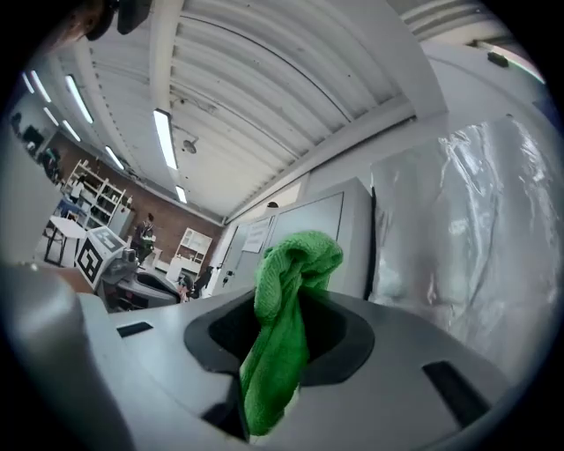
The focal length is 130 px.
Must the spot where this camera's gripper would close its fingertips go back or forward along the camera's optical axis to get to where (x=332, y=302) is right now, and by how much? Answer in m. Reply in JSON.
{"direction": "back", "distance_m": 0.035}

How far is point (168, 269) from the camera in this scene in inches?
150.53

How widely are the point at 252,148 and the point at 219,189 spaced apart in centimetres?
184.3

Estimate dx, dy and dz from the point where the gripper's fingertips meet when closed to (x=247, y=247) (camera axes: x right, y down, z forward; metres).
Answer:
(-0.161, 0.071, 0.517)

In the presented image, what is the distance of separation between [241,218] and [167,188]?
3328mm

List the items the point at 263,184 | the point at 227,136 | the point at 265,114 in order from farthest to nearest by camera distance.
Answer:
the point at 263,184 > the point at 227,136 > the point at 265,114

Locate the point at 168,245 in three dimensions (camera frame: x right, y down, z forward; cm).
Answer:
(-419.1, 86.1, 402.4)

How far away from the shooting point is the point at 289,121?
3.797 feet

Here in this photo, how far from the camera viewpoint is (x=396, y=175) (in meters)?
0.25

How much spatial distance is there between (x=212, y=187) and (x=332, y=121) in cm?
297.1

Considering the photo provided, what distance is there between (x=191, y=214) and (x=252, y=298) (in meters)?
5.70

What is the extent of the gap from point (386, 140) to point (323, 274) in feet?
3.72

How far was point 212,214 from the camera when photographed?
498.4cm

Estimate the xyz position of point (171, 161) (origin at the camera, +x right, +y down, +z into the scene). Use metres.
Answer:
(-1.774, -0.971, 1.664)

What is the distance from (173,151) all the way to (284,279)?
7.518 ft

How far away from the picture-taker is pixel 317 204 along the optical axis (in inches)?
13.11

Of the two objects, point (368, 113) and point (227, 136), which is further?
point (227, 136)

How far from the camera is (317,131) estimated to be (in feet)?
3.86

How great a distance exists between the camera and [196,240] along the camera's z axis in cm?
453.1

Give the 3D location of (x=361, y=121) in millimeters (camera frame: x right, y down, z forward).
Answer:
(647, -814, 836)

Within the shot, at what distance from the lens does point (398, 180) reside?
242mm

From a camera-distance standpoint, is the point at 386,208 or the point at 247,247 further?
the point at 247,247

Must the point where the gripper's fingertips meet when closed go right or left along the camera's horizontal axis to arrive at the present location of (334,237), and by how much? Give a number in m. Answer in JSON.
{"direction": "right", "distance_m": 0.108}

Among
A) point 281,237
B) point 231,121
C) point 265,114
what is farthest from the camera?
point 231,121

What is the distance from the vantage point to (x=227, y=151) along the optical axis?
1802 mm

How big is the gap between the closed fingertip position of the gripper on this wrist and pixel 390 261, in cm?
22.7

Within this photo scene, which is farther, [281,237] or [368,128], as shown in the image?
[368,128]
